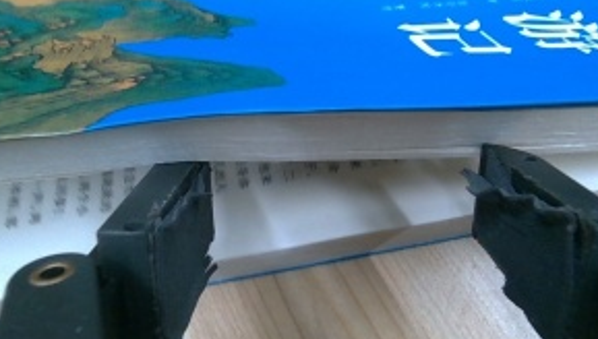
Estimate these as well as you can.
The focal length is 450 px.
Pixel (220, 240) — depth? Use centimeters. About 12.5 centimeters
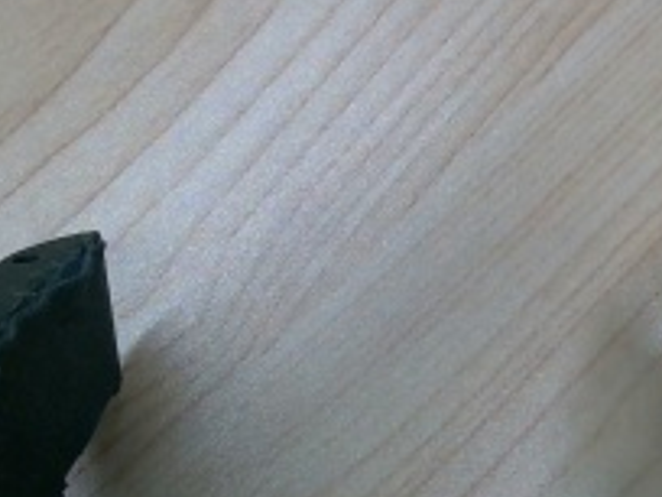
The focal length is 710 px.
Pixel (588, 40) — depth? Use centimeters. About 13.0 centimeters
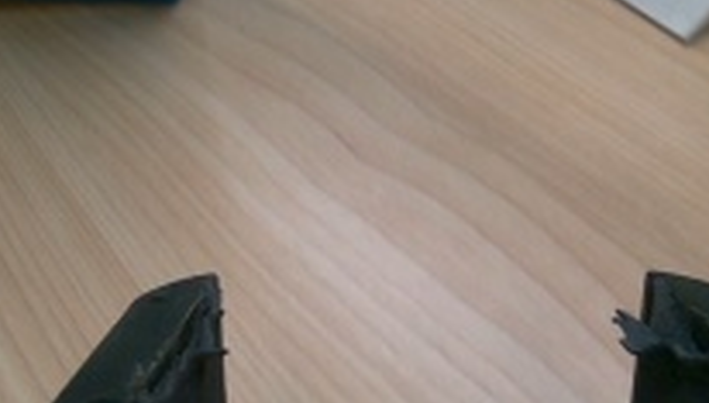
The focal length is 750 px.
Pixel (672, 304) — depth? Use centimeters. About 9.1 centimeters
